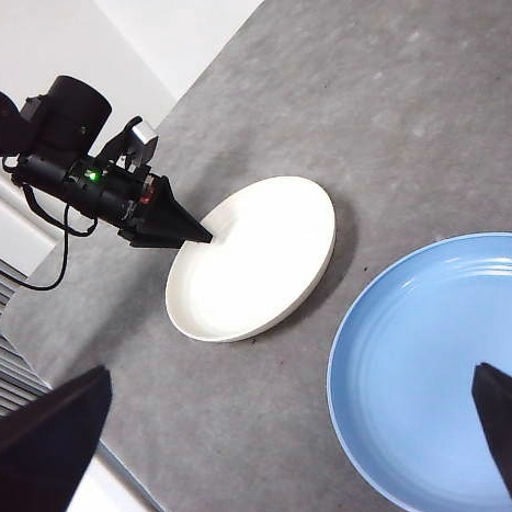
[request] Please report the distance between the fingertips and the white plate at [232, 285].
[reply] ~390mm
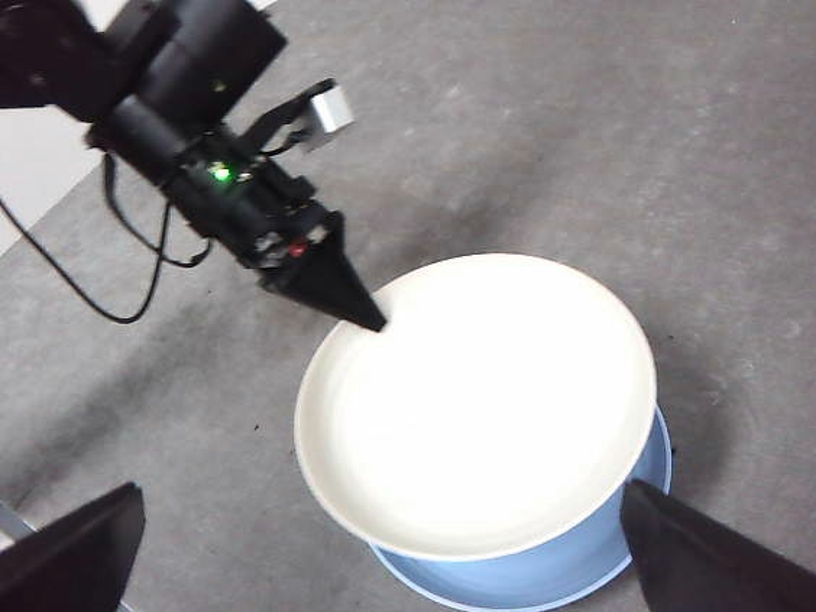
[request] Please report the distance between the fingertips and the white plate at [465, 433].
[reply] ~255mm
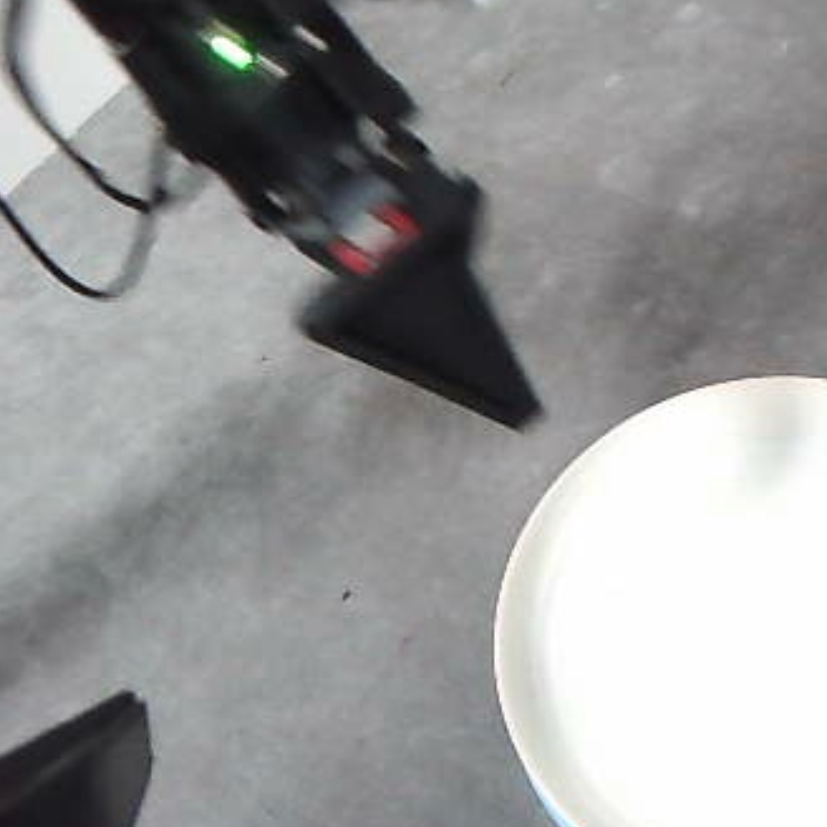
[request] Please report the distance between the fingertips and the white plate at [772, 596].
[reply] ~332mm
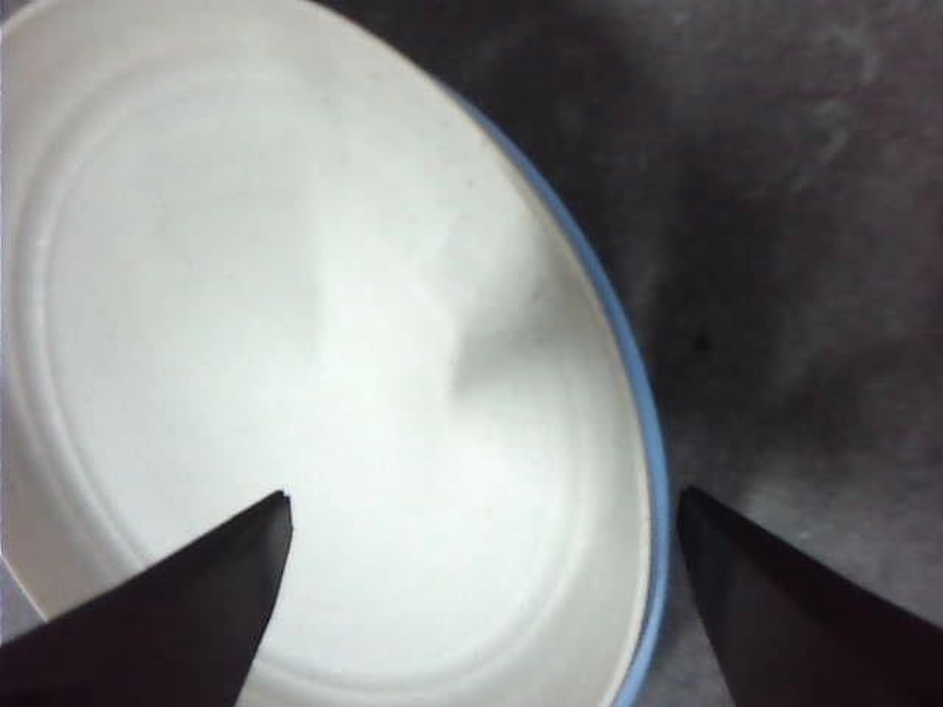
[request] Please report the distance between the fingertips and the white plate at [286, 276].
[reply] ~92mm
